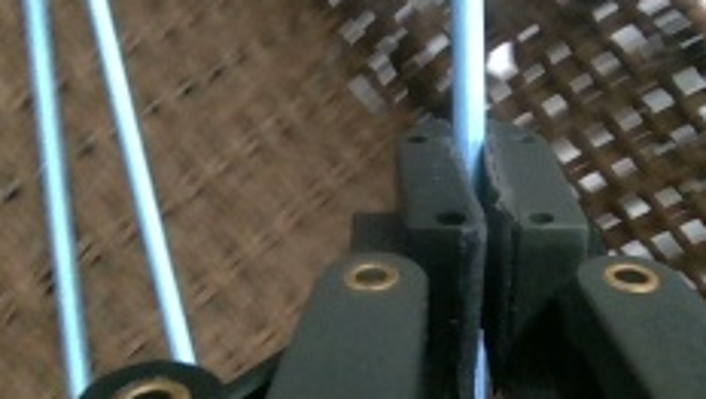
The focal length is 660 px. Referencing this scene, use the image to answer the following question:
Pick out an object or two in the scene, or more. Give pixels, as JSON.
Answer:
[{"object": "blue hanger", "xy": [467, 56]}]

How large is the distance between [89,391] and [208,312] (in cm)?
13.5

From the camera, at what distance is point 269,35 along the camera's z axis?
0.787ft

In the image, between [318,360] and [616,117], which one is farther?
[616,117]

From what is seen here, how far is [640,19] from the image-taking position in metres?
0.17

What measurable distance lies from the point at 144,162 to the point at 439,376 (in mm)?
143

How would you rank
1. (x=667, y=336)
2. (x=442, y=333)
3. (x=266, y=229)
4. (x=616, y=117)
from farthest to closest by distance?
(x=266, y=229) → (x=616, y=117) → (x=442, y=333) → (x=667, y=336)

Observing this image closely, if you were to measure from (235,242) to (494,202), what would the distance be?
0.426 ft

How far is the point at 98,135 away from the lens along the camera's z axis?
0.21 meters

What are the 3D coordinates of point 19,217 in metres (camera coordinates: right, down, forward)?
(-0.090, 0.005, 0.190)

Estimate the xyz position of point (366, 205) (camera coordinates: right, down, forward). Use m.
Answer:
(0.005, 0.002, 0.231)

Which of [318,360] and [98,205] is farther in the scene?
[98,205]

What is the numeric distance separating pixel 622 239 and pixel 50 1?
0.631 ft

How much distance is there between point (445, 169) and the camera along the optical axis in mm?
103

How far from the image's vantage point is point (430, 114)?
23.6 centimetres

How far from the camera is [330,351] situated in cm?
6.7

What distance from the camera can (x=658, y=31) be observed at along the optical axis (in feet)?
0.55

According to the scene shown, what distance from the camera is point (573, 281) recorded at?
7.8 cm
